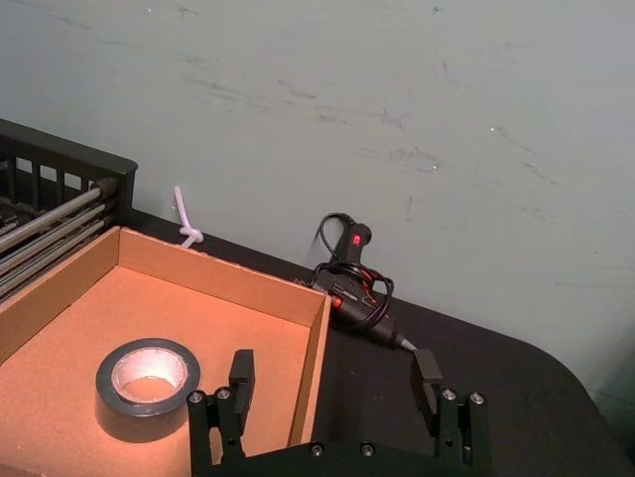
How much distance separates the camera from pixel column 425, row 292?
roughly 18 inches
What distance is pixel column 117, row 441 from the camera at?
roughly 9 inches
Identify whichever of pixel column 67, row 99 and pixel column 499, row 103 lies farther from the camera.
pixel column 67, row 99
distance from camera to pixel column 352, row 305?
roughly 14 inches
Between pixel column 124, row 415 and pixel column 533, row 50, which is further from where the shot was taken?
pixel column 533, row 50
How much is the distance from pixel column 117, row 441 to pixel column 533, row 50?
roughly 17 inches
